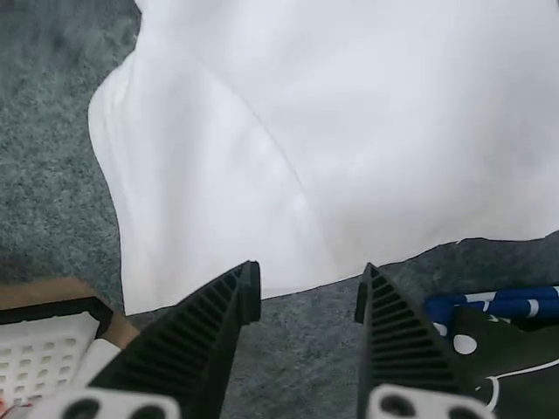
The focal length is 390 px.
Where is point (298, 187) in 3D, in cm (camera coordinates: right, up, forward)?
(0.5, 1.1, 19.0)

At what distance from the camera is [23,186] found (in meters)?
0.181

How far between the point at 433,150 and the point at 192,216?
4.72 inches

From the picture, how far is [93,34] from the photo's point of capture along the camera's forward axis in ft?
0.527

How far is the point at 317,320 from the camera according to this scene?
0.217 m

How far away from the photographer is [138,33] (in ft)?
0.532

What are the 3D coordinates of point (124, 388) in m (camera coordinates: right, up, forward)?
(-0.032, -0.035, 0.078)

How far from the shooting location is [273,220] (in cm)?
19.5

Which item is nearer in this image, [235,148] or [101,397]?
[101,397]

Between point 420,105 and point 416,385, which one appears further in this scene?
point 420,105

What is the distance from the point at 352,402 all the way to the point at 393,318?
0.163 meters

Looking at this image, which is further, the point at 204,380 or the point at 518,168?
the point at 518,168

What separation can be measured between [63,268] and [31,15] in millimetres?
114

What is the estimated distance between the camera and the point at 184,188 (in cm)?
18.6

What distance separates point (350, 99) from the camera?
0.580 feet

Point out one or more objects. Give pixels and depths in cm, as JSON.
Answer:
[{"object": "white shirt", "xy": [349, 131], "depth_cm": 18.2}, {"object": "dark shirt", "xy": [507, 327], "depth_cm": 19.1}]

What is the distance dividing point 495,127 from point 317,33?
9.4 cm

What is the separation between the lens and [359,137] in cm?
18.3
